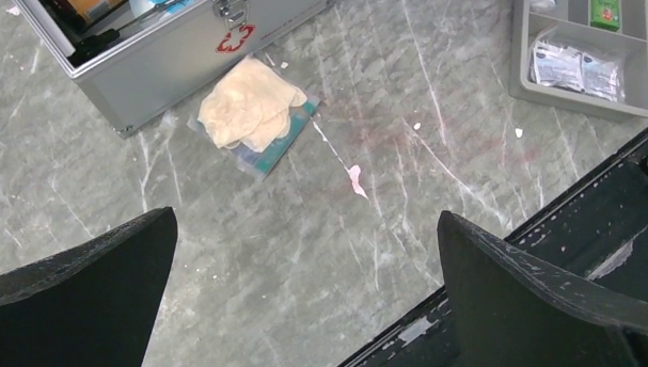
| the spot at pixel <137, 328> or the spot at pixel <430, 222> nearer camera | The spot at pixel <137, 328> |
| the spot at pixel <81, 214> or the spot at pixel <393, 75> nearer camera | The spot at pixel <81, 214> |
| the spot at pixel <517, 238> or the spot at pixel <180, 24> nearer camera | The spot at pixel <180, 24> |
| lens-to-spot at pixel <386, 43> distance | 468 millimeters |
